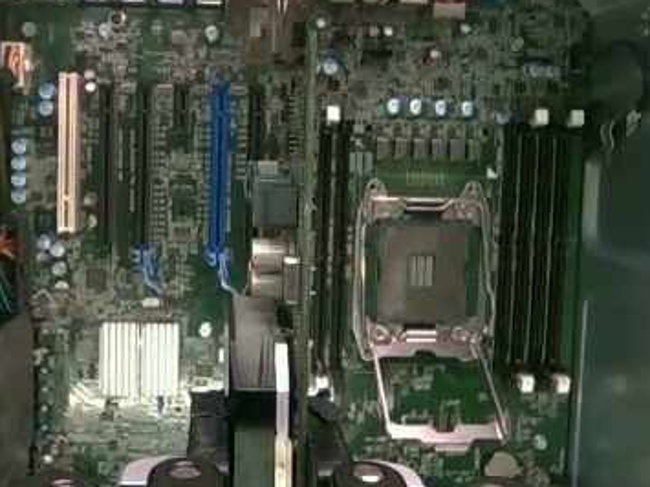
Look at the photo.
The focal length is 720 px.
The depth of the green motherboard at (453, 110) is 0.412 metres.
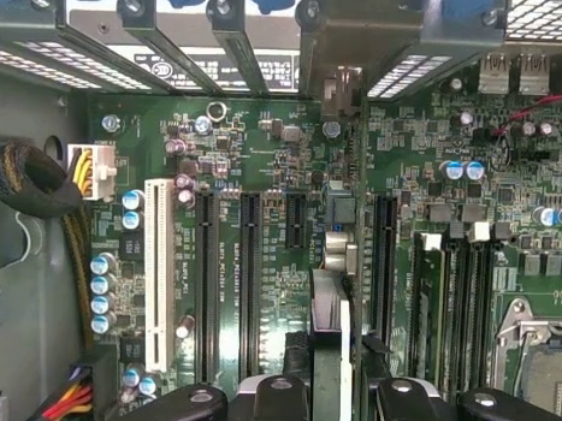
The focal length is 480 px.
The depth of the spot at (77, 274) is 0.222 metres.
